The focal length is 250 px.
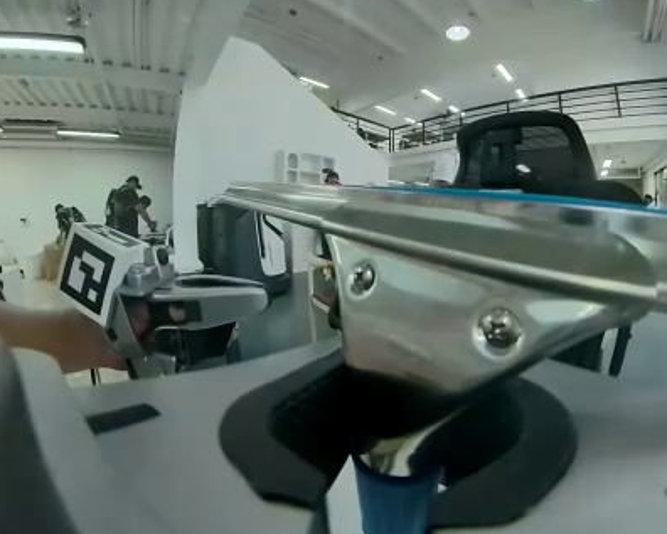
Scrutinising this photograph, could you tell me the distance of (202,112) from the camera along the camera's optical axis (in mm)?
2671

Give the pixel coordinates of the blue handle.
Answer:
(400, 504)

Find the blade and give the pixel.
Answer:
(615, 241)

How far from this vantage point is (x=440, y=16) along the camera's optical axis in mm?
3323

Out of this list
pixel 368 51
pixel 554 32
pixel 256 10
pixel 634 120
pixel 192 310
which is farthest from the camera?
pixel 368 51

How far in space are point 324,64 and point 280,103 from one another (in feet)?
10.085

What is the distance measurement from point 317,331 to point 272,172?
283.8 cm

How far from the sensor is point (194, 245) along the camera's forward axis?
293.5 cm

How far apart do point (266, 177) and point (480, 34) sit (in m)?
5.243

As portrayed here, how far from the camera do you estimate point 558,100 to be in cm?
291.9

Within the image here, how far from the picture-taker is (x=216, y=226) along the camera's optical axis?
2745 millimetres

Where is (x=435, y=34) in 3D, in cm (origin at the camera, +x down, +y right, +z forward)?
(-510.7, 199.6, 383.5)

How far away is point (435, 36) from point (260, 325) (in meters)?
6.425

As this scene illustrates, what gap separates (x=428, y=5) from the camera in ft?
10.419

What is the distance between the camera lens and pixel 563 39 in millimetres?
2239

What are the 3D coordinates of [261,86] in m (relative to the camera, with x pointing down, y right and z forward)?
(-2.602, -1.221, 3.293)

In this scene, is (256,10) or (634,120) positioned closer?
(634,120)

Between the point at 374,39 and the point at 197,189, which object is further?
the point at 374,39

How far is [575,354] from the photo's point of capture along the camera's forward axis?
423mm
